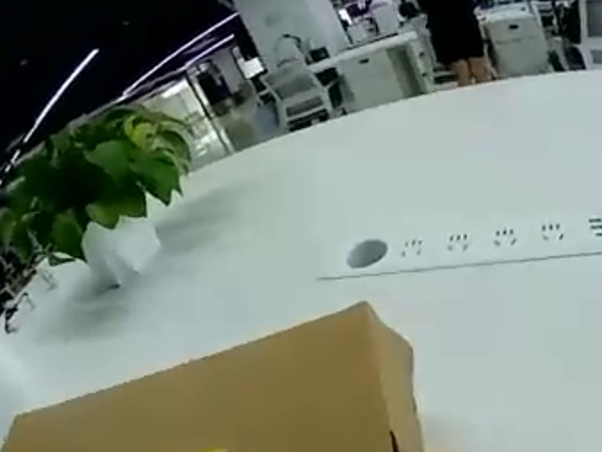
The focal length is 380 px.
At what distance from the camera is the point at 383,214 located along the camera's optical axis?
403 mm

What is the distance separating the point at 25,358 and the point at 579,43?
2760 millimetres

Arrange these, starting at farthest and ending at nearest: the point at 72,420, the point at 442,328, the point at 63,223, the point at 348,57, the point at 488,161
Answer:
1. the point at 348,57
2. the point at 63,223
3. the point at 488,161
4. the point at 442,328
5. the point at 72,420

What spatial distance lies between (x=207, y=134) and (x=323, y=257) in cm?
538.0

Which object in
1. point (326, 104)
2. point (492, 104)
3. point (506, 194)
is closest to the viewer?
point (506, 194)

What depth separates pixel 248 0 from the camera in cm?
485.7

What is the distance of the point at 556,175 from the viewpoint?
0.323 m

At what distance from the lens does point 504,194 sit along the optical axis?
13.13 inches

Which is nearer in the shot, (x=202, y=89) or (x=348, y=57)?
(x=348, y=57)

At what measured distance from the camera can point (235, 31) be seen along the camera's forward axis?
17.473 feet

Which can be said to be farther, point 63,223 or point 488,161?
point 63,223

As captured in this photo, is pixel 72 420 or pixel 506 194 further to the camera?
pixel 506 194

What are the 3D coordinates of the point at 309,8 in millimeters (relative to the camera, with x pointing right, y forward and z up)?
(71, 4708, 3142)

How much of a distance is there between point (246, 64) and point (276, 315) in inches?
232.77

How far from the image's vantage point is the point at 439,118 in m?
0.605

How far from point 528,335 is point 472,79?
2543 millimetres

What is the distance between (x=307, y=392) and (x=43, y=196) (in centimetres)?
54.2

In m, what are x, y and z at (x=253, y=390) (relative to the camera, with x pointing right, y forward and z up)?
(-0.019, 0.134, -0.063)

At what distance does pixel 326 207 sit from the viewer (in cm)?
48.1

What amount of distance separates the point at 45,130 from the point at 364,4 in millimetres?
5753

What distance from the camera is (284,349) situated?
14.6 cm

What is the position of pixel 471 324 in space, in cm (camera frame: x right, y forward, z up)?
(11.3, 22.5, -6.3)

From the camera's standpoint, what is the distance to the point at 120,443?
14.0cm
